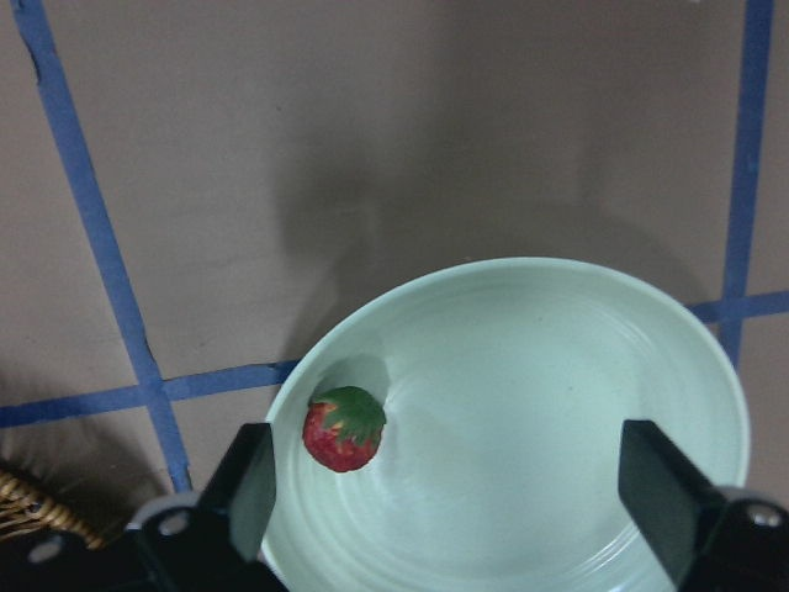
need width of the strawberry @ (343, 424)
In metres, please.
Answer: 0.029m
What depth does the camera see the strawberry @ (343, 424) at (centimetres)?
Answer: 21.2cm
